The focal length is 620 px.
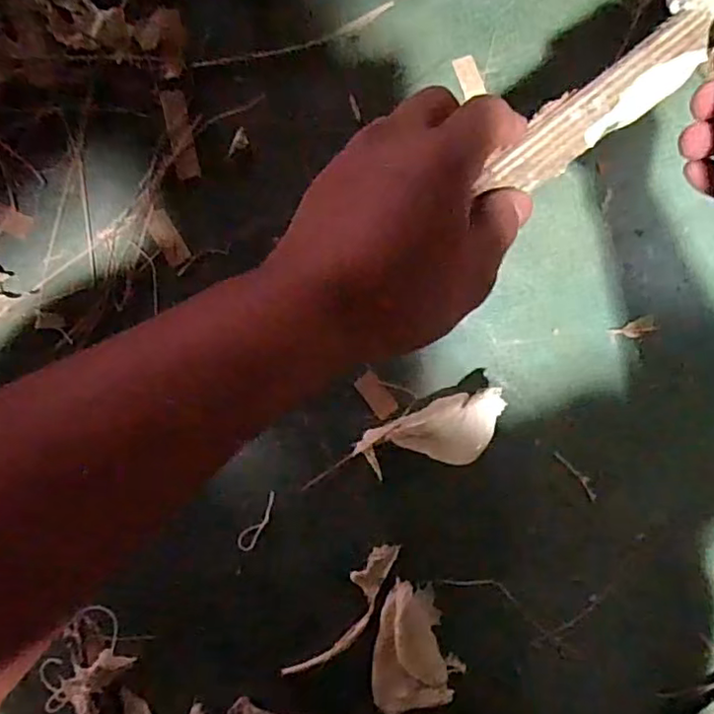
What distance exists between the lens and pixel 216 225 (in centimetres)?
47.2

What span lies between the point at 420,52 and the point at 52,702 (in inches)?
21.80

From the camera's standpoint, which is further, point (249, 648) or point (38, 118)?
point (249, 648)

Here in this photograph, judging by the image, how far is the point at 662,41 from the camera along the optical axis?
0.294 meters

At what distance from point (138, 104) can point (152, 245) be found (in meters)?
0.104

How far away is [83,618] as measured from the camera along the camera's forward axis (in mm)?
443

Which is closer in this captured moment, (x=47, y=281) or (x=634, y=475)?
(x=47, y=281)

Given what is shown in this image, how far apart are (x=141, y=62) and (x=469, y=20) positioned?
25.9 centimetres

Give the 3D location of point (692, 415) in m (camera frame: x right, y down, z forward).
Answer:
(0.281, 0.049, 0.516)

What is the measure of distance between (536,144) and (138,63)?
322mm

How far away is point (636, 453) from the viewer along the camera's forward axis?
1.661 ft

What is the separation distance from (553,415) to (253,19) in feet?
1.285

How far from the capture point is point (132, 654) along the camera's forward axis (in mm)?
457

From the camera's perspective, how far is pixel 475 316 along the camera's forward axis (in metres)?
0.496

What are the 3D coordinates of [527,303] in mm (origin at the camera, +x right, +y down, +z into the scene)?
(138, -44, 500)

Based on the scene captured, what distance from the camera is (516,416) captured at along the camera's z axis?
49.6 centimetres

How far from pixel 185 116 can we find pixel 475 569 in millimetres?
425

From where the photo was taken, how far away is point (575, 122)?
0.952 ft

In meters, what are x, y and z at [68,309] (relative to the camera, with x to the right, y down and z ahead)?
(-0.212, -0.035, 0.453)

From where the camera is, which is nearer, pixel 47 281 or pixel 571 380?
pixel 47 281

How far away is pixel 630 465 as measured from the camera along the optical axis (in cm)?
50.6
